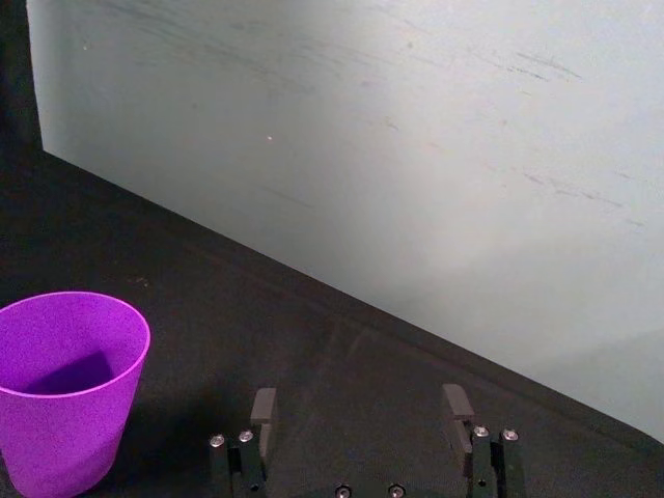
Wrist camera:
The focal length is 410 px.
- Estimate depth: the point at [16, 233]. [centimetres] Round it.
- About 36 centimetres
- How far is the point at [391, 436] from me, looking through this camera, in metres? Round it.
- About 0.30 metres
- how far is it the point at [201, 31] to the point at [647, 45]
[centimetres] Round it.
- About 65 centimetres
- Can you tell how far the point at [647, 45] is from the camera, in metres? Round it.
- About 0.51 metres
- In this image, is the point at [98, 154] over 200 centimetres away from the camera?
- No
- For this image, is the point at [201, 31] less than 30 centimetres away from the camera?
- No
